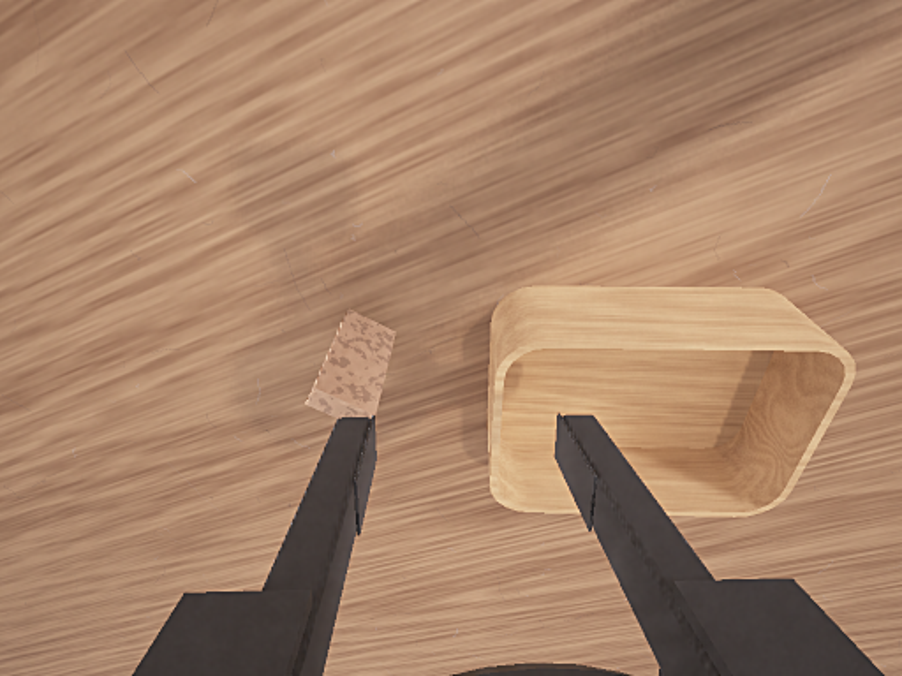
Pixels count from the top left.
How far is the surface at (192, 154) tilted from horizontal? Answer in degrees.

0°.

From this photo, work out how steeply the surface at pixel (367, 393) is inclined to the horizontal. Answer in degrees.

90°.

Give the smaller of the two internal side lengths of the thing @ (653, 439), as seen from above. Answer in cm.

8.4 centimetres.

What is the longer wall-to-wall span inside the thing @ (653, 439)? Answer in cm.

11.8 centimetres.

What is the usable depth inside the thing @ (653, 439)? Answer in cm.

3.7 centimetres.

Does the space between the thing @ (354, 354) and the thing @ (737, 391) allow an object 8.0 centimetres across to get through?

Nope.

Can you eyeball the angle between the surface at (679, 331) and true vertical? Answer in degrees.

0°.

